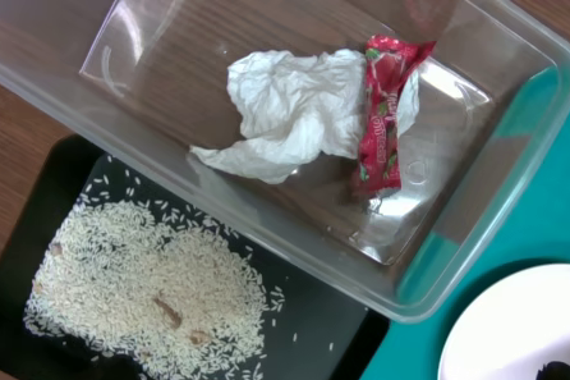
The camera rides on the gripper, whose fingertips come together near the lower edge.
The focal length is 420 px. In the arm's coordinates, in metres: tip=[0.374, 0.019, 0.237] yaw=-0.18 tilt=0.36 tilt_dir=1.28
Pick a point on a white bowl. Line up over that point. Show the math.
White bowl: at (561, 312)
Where the gripper would land: (328, 261)
Gap right in the image ~ 0.193 m
Gap up in the image ~ -0.056 m
Image right, in the arm's axes = (cos(yaw), sin(yaw)) = (cos(-0.18), sin(-0.18)) = (0.984, -0.179)
Image up, in the arm's axes = (-sin(yaw), cos(yaw)) = (0.179, 0.984)
Move = gap right * image right + gap up * image up = 0.193 * (0.984, -0.179) + (-0.056) * (0.179, 0.984) = (0.180, -0.090) m
Target = tip + move = (0.374, 0.019) + (0.180, -0.090) = (0.554, -0.071) m
Length of the move = sqrt(0.180**2 + (-0.090)**2) = 0.201 m
Lined up already (within 0.02 m)? 0.201 >= 0.02, so no
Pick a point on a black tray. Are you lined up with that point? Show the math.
Black tray: at (322, 315)
Where the gripper would land: (328, 261)
Gap right in the image ~ -0.003 m
Gap up in the image ~ -0.060 m
Image right, in the arm's axes = (cos(yaw), sin(yaw)) = (cos(-0.18), sin(-0.18)) = (0.984, -0.179)
Image up, in the arm's axes = (-sin(yaw), cos(yaw)) = (0.179, 0.984)
Move = gap right * image right + gap up * image up = -0.003 * (0.984, -0.179) + (-0.060) * (0.179, 0.984) = (-0.014, -0.059) m
Target = tip + move = (0.374, 0.019) + (-0.014, -0.059) = (0.360, -0.040) m
Length of the move = sqrt((-0.014)**2 + (-0.059)**2) = 0.061 m
Lined up (within 0.02 m)? 0.061 >= 0.02, so no
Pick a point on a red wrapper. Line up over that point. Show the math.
Red wrapper: at (396, 56)
Where the gripper would land: (328, 261)
Gap right in the image ~ 0.050 m
Gap up in the image ~ 0.139 m
Image right, in the arm's axes = (cos(yaw), sin(yaw)) = (cos(-0.18), sin(-0.18)) = (0.984, -0.179)
Image up, in the arm's axes = (-sin(yaw), cos(yaw)) = (0.179, 0.984)
Move = gap right * image right + gap up * image up = 0.050 * (0.984, -0.179) + 0.139 * (0.179, 0.984) = (0.074, 0.128) m
Target = tip + move = (0.374, 0.019) + (0.074, 0.128) = (0.448, 0.147) m
Length of the move = sqrt(0.074**2 + 0.128**2) = 0.148 m
Lined up already (within 0.02 m)? 0.148 >= 0.02, so no
